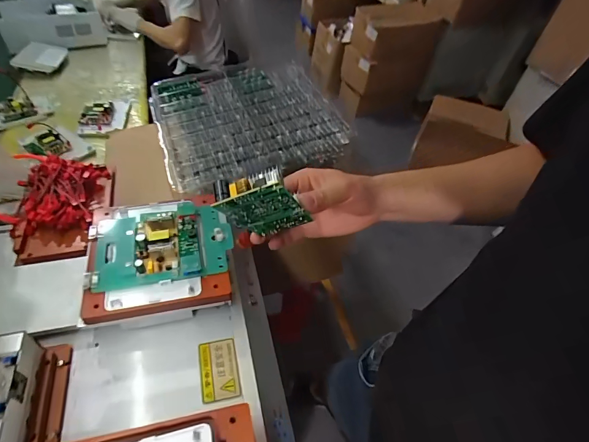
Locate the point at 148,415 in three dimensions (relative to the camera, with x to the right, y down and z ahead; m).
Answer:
(-0.187, 0.249, 0.437)

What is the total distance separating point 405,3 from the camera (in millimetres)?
2111

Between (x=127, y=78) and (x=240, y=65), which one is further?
(x=127, y=78)

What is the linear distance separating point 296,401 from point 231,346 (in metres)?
0.905

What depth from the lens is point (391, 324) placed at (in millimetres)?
1458

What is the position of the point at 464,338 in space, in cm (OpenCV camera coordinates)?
(42.3, 29.4, 90.8)

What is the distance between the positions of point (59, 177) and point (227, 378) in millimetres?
477

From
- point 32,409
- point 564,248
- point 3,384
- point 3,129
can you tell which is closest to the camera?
point 3,384

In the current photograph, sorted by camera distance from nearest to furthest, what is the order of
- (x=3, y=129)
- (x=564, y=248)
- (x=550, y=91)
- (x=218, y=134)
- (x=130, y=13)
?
(x=218, y=134) → (x=564, y=248) → (x=3, y=129) → (x=130, y=13) → (x=550, y=91)

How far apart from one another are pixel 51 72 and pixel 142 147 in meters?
0.541

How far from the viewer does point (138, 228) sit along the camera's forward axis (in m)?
0.532

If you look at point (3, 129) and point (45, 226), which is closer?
point (45, 226)

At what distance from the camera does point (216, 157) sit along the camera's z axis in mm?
706

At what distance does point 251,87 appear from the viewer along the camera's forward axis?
0.848 metres

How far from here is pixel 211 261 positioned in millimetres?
513

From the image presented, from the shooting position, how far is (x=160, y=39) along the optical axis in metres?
1.355

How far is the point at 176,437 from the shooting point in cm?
35.2

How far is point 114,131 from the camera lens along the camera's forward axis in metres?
0.954

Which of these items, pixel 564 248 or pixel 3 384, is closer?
pixel 3 384

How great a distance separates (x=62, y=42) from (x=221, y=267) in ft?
4.604

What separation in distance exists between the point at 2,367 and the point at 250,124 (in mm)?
596

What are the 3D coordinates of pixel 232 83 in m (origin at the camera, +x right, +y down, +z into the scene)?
(-0.156, -0.341, 0.858)

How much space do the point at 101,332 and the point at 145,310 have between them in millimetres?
85
